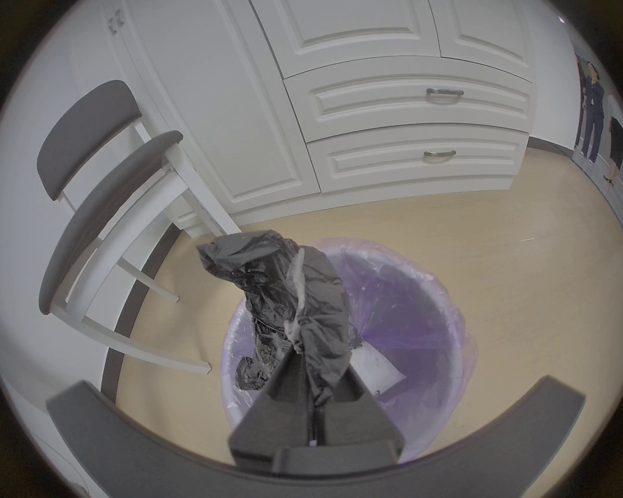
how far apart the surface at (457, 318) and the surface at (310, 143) 504 mm
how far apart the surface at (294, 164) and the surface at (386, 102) 317 mm
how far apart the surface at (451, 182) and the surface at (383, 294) 573 mm
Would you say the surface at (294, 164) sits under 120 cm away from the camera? yes
